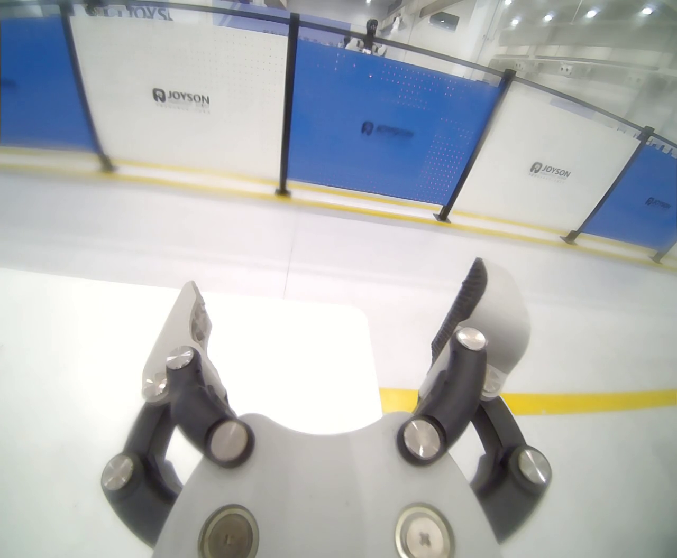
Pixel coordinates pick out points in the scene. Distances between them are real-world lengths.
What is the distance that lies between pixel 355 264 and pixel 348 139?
1.002m

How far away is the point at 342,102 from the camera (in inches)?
69.19

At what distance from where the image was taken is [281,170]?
6.710ft

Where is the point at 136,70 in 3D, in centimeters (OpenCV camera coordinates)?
(-131.5, -131.6, 159.1)

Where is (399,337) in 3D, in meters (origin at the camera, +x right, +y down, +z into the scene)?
(0.326, 0.352, 1.247)

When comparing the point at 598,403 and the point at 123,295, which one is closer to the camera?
the point at 123,295

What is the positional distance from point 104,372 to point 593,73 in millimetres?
3171

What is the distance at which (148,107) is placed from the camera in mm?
1746

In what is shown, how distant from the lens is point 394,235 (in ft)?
6.257

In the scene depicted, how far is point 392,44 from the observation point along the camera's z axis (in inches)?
62.45

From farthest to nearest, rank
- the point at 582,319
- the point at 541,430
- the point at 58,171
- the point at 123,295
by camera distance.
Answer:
the point at 58,171 → the point at 582,319 → the point at 541,430 → the point at 123,295

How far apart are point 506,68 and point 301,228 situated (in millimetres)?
1919

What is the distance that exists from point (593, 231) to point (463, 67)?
2210 mm

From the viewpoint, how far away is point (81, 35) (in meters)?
1.430

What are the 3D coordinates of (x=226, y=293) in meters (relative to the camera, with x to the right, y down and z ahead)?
(-0.538, 0.134, 1.278)

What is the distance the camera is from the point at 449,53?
175.5 centimetres

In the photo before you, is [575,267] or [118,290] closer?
[118,290]

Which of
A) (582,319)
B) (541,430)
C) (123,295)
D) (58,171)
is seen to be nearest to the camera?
(123,295)

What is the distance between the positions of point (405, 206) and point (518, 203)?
1.075m

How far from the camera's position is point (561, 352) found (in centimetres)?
134.2

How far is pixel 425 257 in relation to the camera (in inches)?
70.07

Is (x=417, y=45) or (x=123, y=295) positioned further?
(x=417, y=45)

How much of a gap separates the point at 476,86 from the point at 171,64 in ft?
6.787
